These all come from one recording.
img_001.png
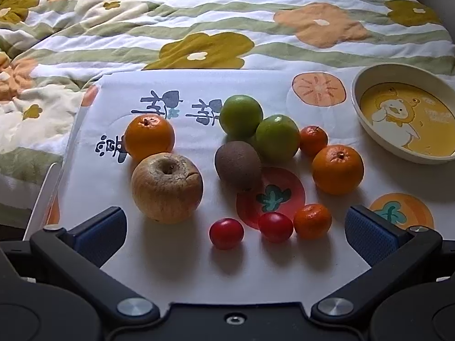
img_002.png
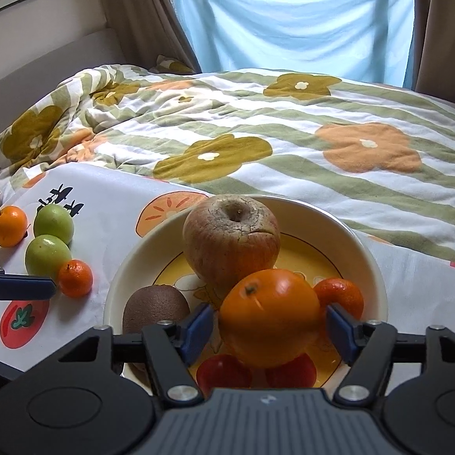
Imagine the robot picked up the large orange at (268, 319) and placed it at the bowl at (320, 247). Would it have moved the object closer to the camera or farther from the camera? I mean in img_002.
farther
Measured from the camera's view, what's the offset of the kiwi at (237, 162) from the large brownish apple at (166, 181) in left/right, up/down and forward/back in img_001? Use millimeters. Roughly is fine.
right by 66 mm, then up by 13 mm, then forward by 53 mm
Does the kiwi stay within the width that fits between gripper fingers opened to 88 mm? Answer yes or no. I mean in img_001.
yes
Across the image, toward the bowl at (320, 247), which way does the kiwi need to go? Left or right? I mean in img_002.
right
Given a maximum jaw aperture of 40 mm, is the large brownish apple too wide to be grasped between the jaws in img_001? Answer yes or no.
yes
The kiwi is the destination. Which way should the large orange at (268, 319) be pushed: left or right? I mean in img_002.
left
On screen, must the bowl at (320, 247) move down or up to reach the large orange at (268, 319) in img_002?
down
